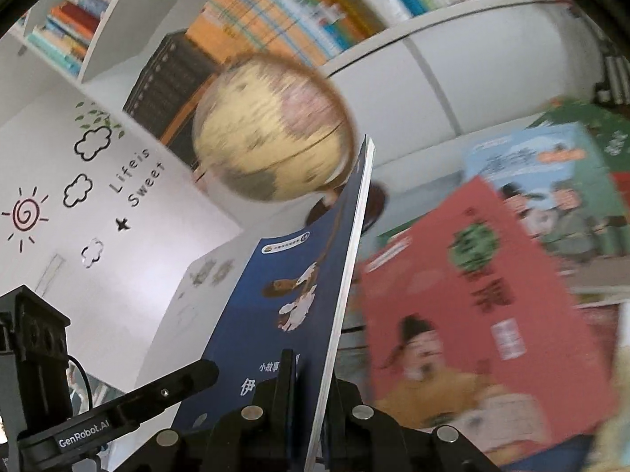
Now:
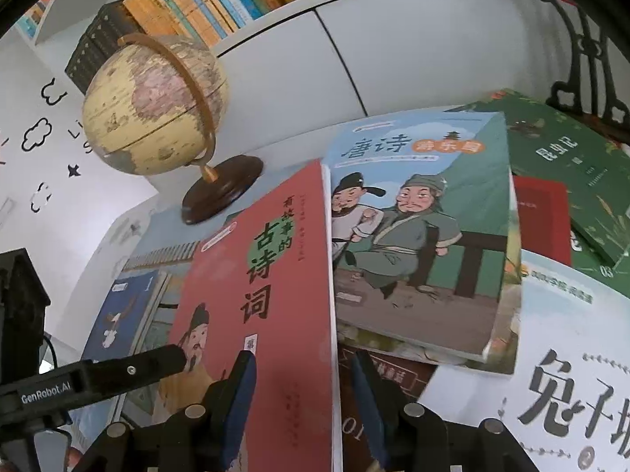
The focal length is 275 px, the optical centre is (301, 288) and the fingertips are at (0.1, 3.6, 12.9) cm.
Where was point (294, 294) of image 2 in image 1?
[528, 279]
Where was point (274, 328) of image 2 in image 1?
[529, 308]
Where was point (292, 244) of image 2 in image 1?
[501, 243]
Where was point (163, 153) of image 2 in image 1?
[309, 174]
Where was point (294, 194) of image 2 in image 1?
[471, 205]
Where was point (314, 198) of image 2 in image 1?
[497, 207]
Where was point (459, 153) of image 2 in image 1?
[573, 160]
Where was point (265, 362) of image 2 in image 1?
[535, 337]
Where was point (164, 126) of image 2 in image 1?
[315, 144]
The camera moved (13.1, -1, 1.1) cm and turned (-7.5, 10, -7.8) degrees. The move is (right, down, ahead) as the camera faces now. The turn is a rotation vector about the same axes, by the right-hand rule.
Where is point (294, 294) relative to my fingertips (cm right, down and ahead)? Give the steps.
In image 1: (528, 279)
Lens distortion: too large to triangulate
Depth by eye: about 15.0 cm
Right of the camera = (x - centre x) * depth / focal length = (294 - 301) * 15.0 / 275 = -0.4 cm
Down from the camera = (y - centre y) * depth / focal length = (294 - 288) * 15.0 / 275 = 0.3 cm
From the fingertips = (right, down, depth) - fingertips = (-0.4, 0.3, 15.0) - (0.1, 3.6, 12.9) = (-0.5, -3.3, 2.1) cm
Between the fingers? no
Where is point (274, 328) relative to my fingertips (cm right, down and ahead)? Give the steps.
In image 1: (529, 308)
Lens distortion: too large to triangulate
Depth by eye: about 14.7 cm
Right of the camera = (x - centre x) * depth / focal length = (274 - 301) * 14.7 / 275 = -1.4 cm
Down from the camera = (y - centre y) * depth / focal length = (328 - 288) * 14.7 / 275 = 2.1 cm
From the fingertips = (right, down, depth) - fingertips = (-1.4, 2.1, 14.7) - (0.1, 3.6, 12.9) = (-1.5, -1.5, 1.8) cm
Between the fingers? no
